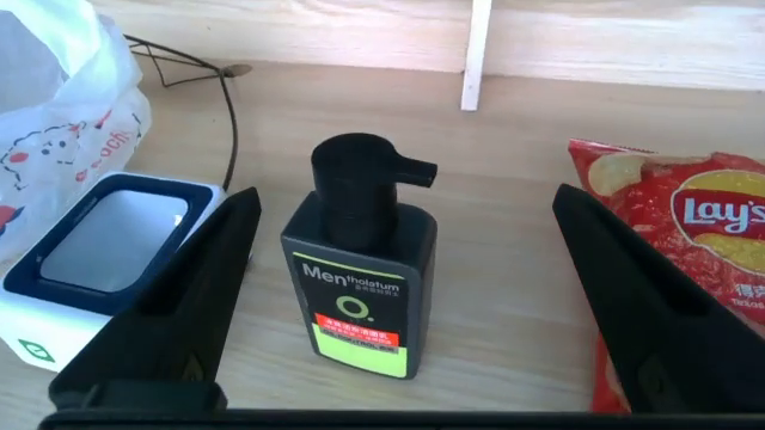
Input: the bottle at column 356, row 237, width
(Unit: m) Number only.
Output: 0.064
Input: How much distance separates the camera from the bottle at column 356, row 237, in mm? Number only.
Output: 154
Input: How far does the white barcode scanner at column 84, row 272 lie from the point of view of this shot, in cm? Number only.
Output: 20.9
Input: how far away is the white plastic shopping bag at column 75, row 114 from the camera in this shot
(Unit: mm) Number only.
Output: 323
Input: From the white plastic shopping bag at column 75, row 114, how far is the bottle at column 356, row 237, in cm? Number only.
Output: 31.5
